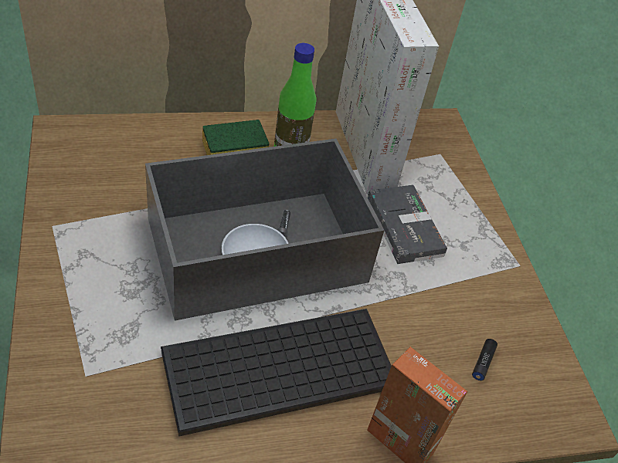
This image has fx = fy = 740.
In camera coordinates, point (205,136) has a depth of 1266mm.
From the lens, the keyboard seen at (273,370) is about 991mm away.
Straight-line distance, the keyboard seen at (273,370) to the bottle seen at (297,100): 436mm.
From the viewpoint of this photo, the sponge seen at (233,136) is 1271mm away.
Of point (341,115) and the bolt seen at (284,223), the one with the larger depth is point (341,115).
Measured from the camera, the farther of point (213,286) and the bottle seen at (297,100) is the bottle seen at (297,100).
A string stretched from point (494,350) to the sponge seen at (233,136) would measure 558mm.
